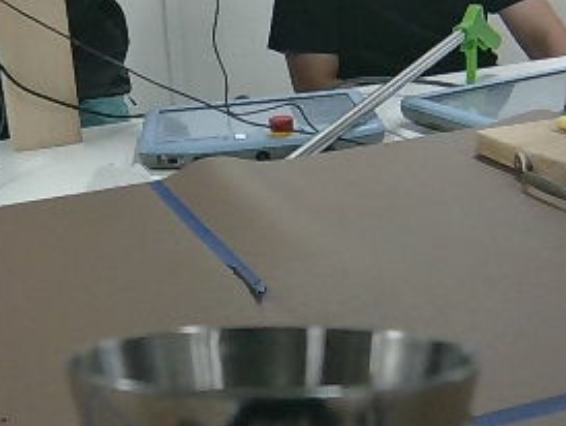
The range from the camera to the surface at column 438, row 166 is 0.716 metres.
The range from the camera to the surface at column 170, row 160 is 1.137 metres.
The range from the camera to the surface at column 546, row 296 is 0.493 metres.
